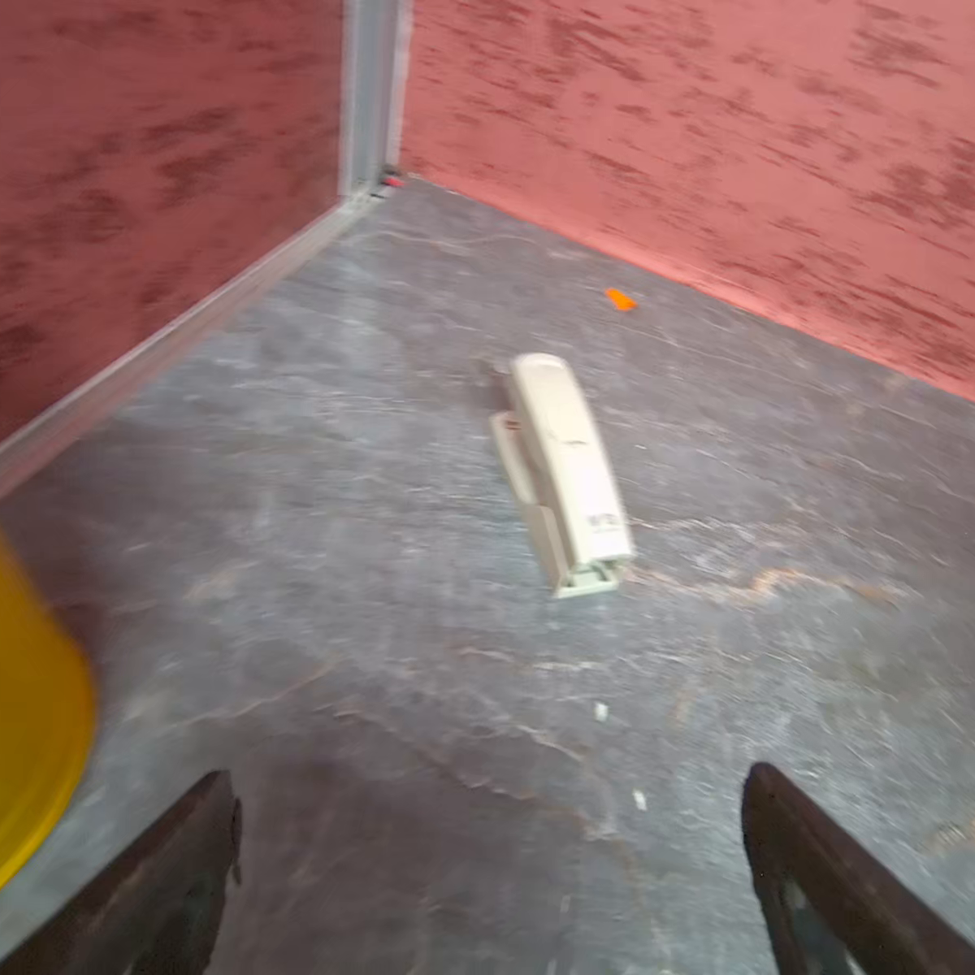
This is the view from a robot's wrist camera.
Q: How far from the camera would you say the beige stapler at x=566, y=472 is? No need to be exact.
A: The beige stapler at x=566, y=472 sits about 0.22 m away.
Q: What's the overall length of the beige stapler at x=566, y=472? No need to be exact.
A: My estimate is 0.11 m.
